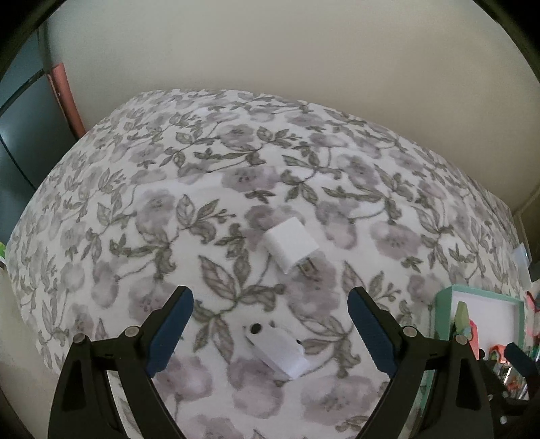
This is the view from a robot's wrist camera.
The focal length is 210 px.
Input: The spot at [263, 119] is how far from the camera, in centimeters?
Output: approx. 35.4 cm
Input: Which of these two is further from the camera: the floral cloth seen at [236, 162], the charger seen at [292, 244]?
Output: the floral cloth
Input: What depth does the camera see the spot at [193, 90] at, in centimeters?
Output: approx. 45.0 cm
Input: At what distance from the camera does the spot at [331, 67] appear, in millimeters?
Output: approx. 333 mm
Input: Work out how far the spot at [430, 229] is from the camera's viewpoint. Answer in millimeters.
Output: approx. 236 mm
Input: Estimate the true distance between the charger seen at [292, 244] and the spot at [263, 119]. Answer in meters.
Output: approx. 0.277 m
